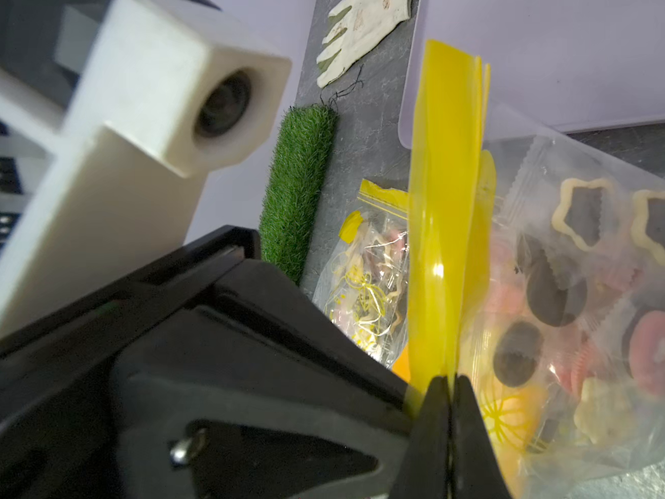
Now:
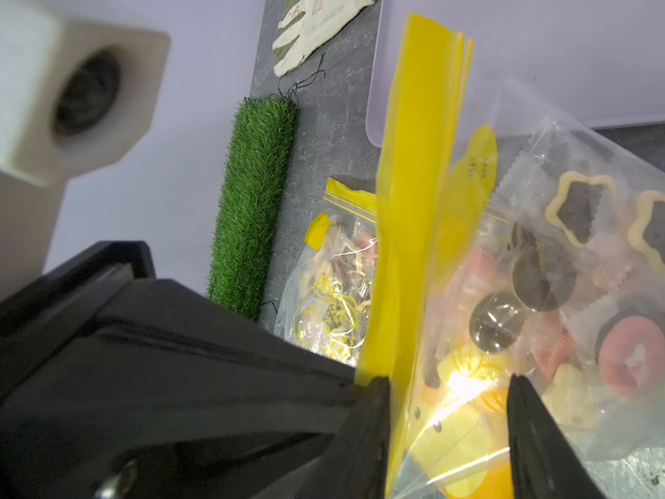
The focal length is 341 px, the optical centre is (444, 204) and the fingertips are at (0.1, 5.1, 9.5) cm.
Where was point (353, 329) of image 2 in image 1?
[380, 318]
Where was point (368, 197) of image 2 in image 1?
[398, 194]
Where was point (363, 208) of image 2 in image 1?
[393, 205]
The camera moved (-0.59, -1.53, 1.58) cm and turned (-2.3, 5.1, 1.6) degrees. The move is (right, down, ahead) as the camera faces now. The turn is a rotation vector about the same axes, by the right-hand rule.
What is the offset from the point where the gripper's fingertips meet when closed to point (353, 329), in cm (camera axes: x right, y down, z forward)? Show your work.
Match in image 1: (380, 318)
Lens distortion: small
Without the rotation = (380, 318) rotated by (2.3, -5.1, -1.6) degrees = (352, 307)
Disparity in y = 307 - 329 = -22 px
Pixels from centre = 307 - 204 = 103 px
Depth = (focal length * move down - pixels from centre * move ahead) / disparity = (341 * (-1.53) - 103 * 1.58) / (-22) = (-521.73 - 162.74) / (-22) = -684.47 / (-22) = 31.1 cm
Right of the camera ≈ -8.3 cm
Down from the camera ≈ 10.6 cm
Offset = (right, down, depth) - fingertips = (-8.3, 10.6, 31.1) - (0.1, 5.1, 9.5) = (-8.4, 5.5, 21.6) cm
Is that point where the fingertips would close? no
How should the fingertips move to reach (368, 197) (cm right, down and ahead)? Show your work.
Match in image 1: (398, 194)
Lens distortion: small
Without the rotation = (398, 194) rotated by (2.3, -5.1, -1.6) degrees = (366, 182)
Disparity in y = 182 - 197 = -15 px
Pixels from centre = 182 - 204 = -22 px
Depth = (focal length * move down - pixels from centre * move ahead) / disparity = (341 * (-1.53) - (-22) * 1.58) / (-15) = (-521.73 - (-34.76)) / (-15) = -486.97 / (-15) = 32.5 cm
Right of the camera = (x - centre x) * depth / focal length = (368 - 444) * 32.5 / 341 = -7.2 cm
Down from the camera = (y - centre y) * depth / focal length = (197 - 204) * 32.5 / 341 = -0.7 cm
Offset = (right, down, depth) - fingertips = (-7.2, -0.7, 32.5) - (0.1, 5.1, 9.5) = (-7.3, -5.8, 23.0) cm
Is that point where the fingertips would close? no
